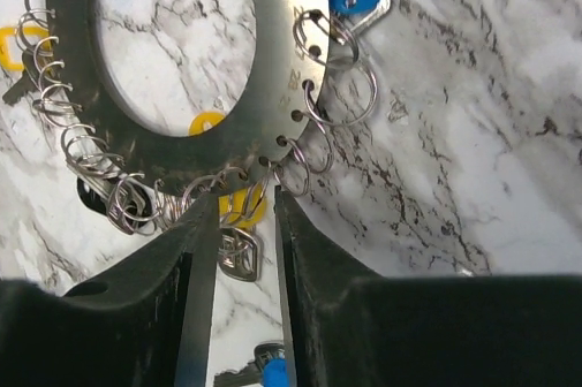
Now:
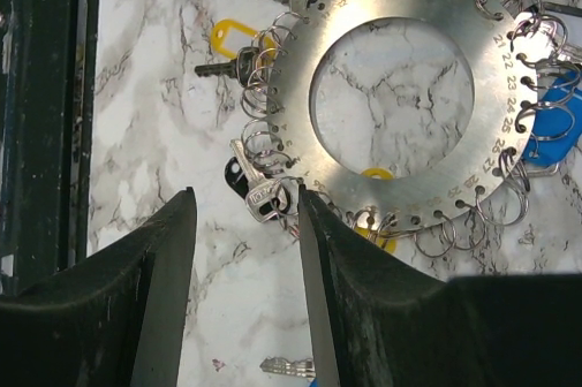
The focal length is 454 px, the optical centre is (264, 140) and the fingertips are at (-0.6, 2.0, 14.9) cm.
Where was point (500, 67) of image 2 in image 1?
out of view
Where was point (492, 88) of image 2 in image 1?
out of view
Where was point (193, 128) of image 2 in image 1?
[35, 165]
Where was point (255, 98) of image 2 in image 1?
[59, 104]
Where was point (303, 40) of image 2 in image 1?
[63, 11]
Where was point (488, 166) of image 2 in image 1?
[301, 50]
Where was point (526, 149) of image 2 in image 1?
[333, 1]
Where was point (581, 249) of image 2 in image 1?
[466, 90]
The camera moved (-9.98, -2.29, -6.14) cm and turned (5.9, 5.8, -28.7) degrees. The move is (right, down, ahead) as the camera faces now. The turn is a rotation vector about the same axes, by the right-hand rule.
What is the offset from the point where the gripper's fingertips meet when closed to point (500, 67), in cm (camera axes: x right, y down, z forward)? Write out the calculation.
Match in image 1: out of view, so can't triangulate
Depth ≈ 21.6 cm
Right of the camera = (x - centre x) · depth / focal length = (500 - 264) · 21.6 / 454 = 11.2 cm
Down from the camera = (y - centre y) · depth / focal length = (67 - 140) · 21.6 / 454 = -3.5 cm
From the fingertips = (right, down, depth) - fingertips = (11.2, -3.5, 21.6) - (-0.6, 2.0, 14.9) = (11.8, -5.5, 6.7) cm
Between the fingers? no
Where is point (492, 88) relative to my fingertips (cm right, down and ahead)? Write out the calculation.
Match in image 1: out of view, so can't triangulate
Depth ≈ 21.7 cm
Right of the camera = (x - centre x) · depth / focal length = (492 - 264) · 21.7 / 454 = 10.9 cm
Down from the camera = (y - centre y) · depth / focal length = (88 - 140) · 21.7 / 454 = -2.5 cm
From the fingertips = (right, down, depth) - fingertips = (10.9, -2.5, 21.7) - (-0.6, 2.0, 14.9) = (11.5, -4.5, 6.8) cm
Between the fingers? no
